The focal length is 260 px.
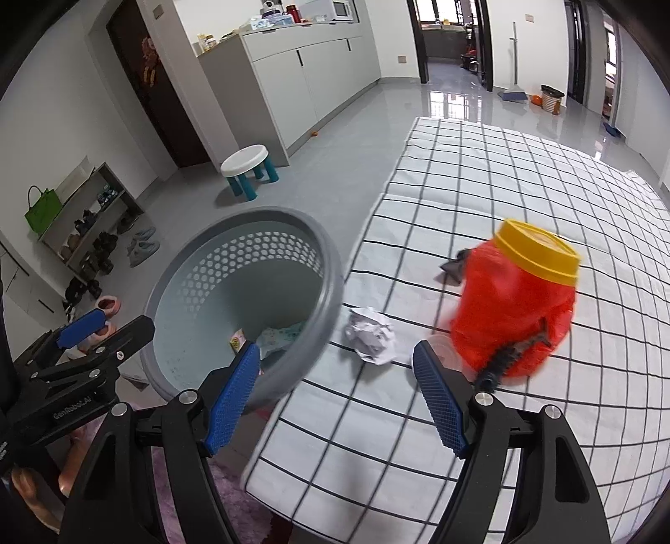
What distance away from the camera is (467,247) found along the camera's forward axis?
0.244 meters

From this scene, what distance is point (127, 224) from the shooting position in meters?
1.552

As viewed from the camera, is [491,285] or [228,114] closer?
[491,285]

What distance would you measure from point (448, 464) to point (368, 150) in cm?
144.4

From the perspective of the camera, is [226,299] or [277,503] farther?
[226,299]

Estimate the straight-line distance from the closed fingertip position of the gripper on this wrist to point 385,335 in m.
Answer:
0.072

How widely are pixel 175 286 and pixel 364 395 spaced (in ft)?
0.980

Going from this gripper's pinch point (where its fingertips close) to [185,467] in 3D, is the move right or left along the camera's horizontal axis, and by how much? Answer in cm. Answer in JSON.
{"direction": "left", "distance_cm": 3.9}

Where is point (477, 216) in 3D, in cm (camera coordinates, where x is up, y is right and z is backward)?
(8.1, 16.6, -26.4)

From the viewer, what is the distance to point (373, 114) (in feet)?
5.282

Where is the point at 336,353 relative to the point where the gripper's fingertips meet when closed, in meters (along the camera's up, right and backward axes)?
(-0.020, -0.001, -0.083)

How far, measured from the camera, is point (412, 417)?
0.169 metres

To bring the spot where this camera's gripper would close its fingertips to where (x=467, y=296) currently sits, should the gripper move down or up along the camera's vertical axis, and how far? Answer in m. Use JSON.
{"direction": "up", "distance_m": 0.029}

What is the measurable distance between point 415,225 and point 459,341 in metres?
0.148

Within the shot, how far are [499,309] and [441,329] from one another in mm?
66

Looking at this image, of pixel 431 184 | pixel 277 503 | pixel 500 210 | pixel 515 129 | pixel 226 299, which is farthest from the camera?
pixel 515 129

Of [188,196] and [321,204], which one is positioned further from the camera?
[188,196]

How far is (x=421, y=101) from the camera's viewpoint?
171.3 cm

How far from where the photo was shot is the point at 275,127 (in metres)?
1.146

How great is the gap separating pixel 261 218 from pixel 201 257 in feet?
0.370

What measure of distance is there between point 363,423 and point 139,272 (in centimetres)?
151.1

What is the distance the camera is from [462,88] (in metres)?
1.925

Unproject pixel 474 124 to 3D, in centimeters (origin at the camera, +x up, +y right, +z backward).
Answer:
(34.1, 29.2, -40.9)

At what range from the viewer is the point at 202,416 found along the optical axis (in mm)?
66

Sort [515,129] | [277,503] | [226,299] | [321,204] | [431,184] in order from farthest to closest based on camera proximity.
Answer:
[515,129] > [321,204] > [226,299] > [431,184] > [277,503]

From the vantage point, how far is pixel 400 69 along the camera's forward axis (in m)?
2.065

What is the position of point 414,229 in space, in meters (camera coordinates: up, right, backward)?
(0.062, 0.086, -0.271)
